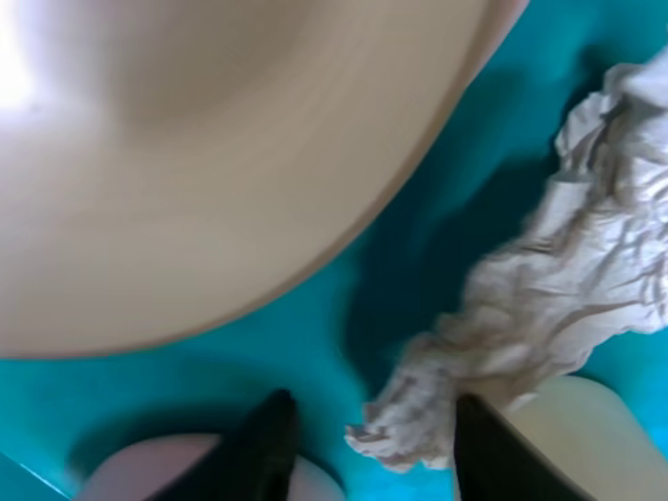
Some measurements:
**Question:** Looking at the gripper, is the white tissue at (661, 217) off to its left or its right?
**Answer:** Right.

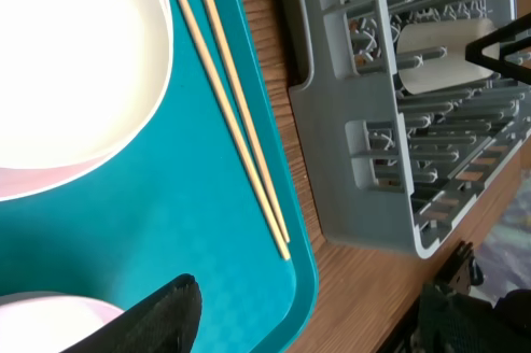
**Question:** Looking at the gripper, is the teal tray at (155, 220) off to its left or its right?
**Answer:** Left.

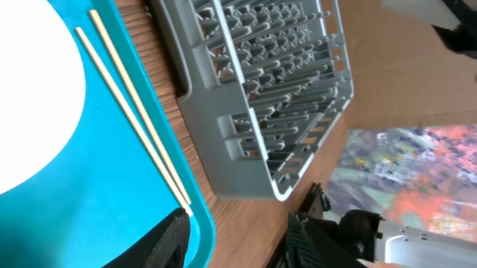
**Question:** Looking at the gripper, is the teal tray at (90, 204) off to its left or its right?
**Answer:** Left.

